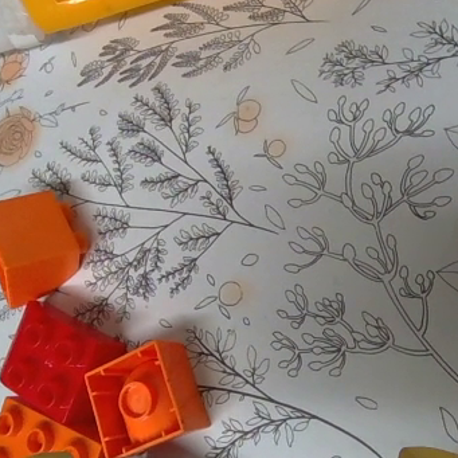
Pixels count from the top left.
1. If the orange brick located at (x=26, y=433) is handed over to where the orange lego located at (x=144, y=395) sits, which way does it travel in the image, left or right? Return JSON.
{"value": "right"}
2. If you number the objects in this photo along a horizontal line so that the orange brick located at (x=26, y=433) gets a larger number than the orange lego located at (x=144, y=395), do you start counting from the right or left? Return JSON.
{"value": "right"}
